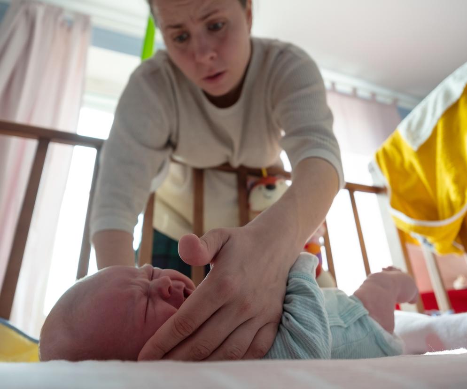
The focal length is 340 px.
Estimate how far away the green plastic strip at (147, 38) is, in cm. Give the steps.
Endpoints: (150, 15), (142, 60)
True span ≈ 17.0 cm
Apparent span = √((150 − 142)² + (60 − 15)²) = 46 px
Distance from the camera = focal length × true span / apparent span = 340 × 17.0 / 46 = 125.7 cm
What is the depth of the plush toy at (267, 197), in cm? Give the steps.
Endpoints: (249, 212), (288, 184)
True span ≈ 13.9 cm
Apparent span = √((288 − 249)² + (212 − 184)²) = 48 px
Distance from the camera = focal length × true span / apparent span = 340 × 13.9 / 48 = 98.5 cm
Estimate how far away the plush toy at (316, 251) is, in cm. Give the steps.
Endpoints: (321, 224), (333, 287)
True span ≈ 16.7 cm
Apparent span = √((333 − 321)² + (287 − 224)²) = 64 px
Distance from the camera = focal length × true span / apparent span = 340 × 16.7 / 64 = 88.7 cm
